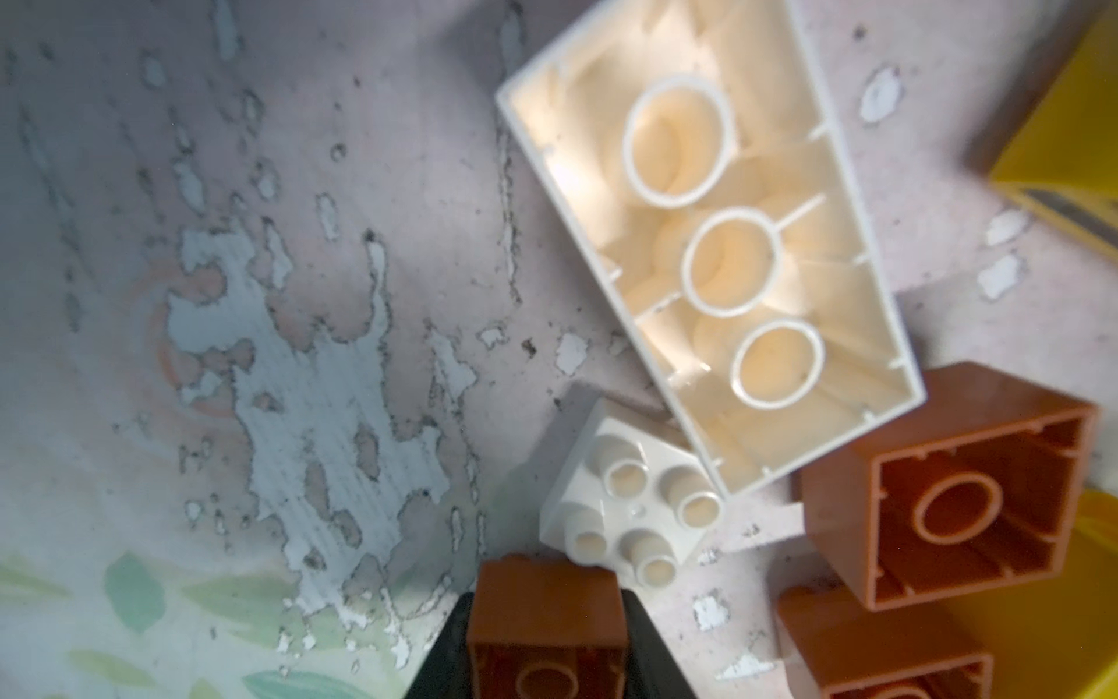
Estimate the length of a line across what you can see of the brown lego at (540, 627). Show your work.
Actual span ~ 3.1 cm
Opposite edges: (469, 627), (626, 627)
Span in the image = 626 - 469 = 157 px
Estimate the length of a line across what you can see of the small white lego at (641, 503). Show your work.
Actual span ~ 3.4 cm
Opposite edges: (564, 465), (707, 535)
Span in the image = sqrt((707 - 564)**2 + (535 - 465)**2) = 159 px
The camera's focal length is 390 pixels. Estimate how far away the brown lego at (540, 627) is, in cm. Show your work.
Depth = focal length * actual span / span in the image = 390 * 3.1 / 157 = 7.7 cm
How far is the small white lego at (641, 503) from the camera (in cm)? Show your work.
Depth = focal length * actual span / span in the image = 390 * 3.4 / 159 = 8.3 cm
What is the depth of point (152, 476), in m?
0.089
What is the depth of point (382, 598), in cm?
10.2
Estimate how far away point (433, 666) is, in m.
0.070
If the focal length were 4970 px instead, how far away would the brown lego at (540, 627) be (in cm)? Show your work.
Depth = focal length * actual span / span in the image = 4970 * 3.1 / 157 = 98.1 cm
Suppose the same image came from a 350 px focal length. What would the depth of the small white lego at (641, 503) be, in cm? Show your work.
Depth = focal length * actual span / span in the image = 350 * 3.4 / 159 = 7.5 cm
